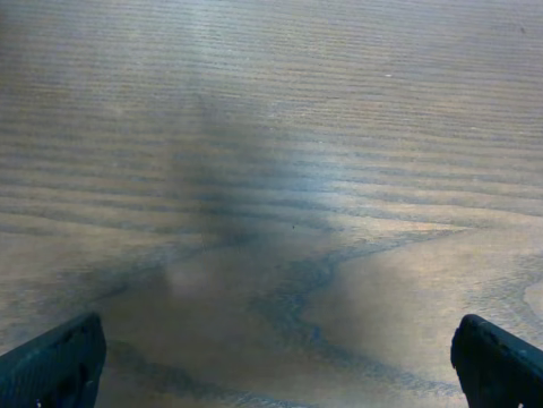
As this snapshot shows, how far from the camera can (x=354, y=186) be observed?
0.610 ft

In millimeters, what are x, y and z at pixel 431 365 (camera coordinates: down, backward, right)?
(70, -158, 70)

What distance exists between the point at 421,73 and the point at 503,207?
92mm

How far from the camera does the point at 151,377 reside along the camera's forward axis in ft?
0.464

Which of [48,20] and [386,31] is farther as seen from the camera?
[386,31]

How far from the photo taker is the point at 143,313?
0.491 ft

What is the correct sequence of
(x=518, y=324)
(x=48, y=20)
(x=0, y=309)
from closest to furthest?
(x=0, y=309) → (x=518, y=324) → (x=48, y=20)

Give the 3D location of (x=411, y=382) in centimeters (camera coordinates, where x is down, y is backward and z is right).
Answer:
(7.6, -15.5, 6.0)

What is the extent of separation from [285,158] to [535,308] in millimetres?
142

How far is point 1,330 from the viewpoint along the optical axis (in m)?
0.140

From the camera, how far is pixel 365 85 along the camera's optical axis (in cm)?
21.2

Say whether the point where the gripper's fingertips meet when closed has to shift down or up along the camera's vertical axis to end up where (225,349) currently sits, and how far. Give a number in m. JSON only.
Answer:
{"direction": "down", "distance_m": 0.025}

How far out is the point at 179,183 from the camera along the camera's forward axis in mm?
173

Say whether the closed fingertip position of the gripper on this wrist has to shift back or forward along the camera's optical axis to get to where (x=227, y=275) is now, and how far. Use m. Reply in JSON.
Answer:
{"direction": "forward", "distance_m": 0.065}

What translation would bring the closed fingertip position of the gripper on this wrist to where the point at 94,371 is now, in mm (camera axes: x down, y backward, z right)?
(11, -4, -48)

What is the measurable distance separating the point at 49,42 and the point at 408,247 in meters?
0.213

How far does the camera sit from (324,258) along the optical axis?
16.9cm

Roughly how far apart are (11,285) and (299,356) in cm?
11.9

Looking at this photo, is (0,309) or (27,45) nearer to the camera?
(0,309)

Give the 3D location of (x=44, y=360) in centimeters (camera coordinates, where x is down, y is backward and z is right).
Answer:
(3.3, -7.7, -4.8)

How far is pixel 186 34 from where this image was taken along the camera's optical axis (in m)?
0.207

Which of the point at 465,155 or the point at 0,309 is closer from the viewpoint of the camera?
the point at 0,309

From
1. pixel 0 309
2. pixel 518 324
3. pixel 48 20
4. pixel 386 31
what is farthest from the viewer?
pixel 386 31

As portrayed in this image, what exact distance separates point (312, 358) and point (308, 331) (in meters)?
0.011

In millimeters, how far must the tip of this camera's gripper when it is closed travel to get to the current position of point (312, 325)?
67

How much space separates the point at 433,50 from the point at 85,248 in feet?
0.750

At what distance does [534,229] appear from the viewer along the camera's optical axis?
0.191 m
